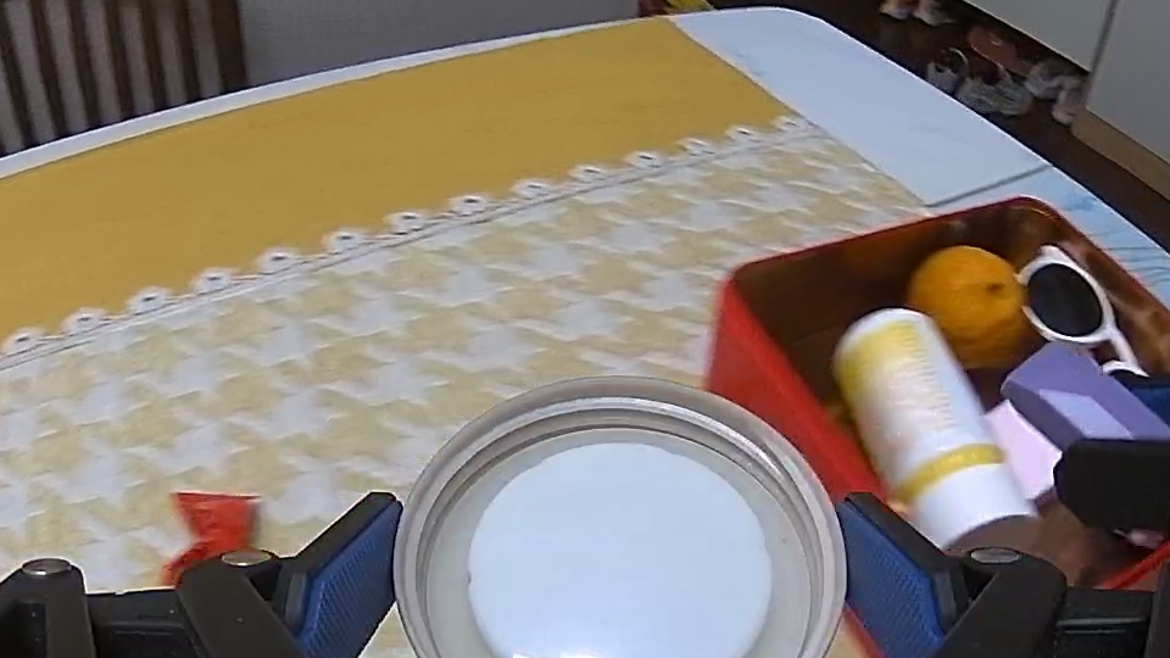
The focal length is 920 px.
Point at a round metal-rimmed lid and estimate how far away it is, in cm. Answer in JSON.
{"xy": [741, 586], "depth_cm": 13.3}
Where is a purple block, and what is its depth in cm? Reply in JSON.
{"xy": [1059, 389], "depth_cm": 16.0}
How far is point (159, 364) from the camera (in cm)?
37.6
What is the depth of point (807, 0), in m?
2.661
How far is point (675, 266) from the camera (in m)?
0.450
